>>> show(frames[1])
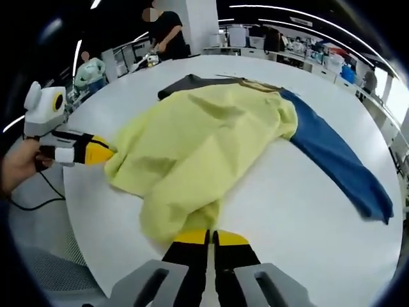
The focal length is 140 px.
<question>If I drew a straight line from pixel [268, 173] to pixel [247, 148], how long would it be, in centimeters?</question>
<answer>3.8 cm.</answer>
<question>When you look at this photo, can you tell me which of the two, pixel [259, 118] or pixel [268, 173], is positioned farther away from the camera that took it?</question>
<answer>Pixel [259, 118].</answer>
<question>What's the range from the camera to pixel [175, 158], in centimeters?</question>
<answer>15.9 cm.</answer>
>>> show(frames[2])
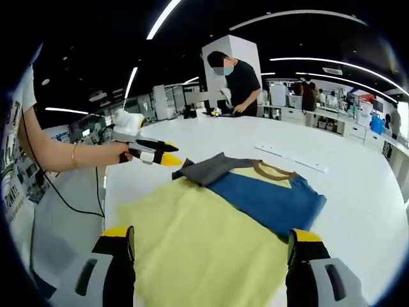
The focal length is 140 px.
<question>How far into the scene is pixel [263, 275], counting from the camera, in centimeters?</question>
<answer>12.8 cm.</answer>
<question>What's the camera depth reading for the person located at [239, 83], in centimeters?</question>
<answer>109.9 cm.</answer>
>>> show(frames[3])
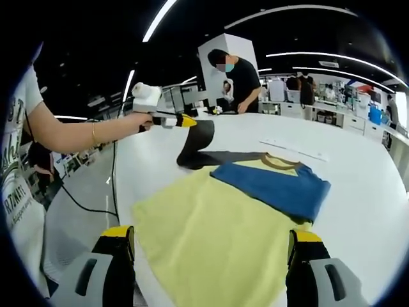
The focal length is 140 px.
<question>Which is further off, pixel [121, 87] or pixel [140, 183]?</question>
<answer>Pixel [121, 87].</answer>
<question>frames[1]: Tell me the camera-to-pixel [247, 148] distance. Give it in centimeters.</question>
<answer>15.3 cm.</answer>
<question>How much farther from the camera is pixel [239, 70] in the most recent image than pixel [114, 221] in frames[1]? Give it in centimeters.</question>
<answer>87.7 cm.</answer>
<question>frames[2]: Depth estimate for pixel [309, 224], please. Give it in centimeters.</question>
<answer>17.9 cm.</answer>
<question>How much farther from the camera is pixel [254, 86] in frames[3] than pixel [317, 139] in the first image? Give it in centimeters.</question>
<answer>88.0 cm.</answer>
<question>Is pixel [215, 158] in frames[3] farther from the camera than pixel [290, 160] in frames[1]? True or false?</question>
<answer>True.</answer>
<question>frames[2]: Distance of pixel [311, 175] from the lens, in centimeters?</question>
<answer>31.4 cm.</answer>
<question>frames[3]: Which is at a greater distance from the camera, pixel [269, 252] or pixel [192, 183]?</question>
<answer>Pixel [192, 183].</answer>
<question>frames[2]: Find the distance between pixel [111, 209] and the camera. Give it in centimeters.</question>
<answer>30.2 cm.</answer>
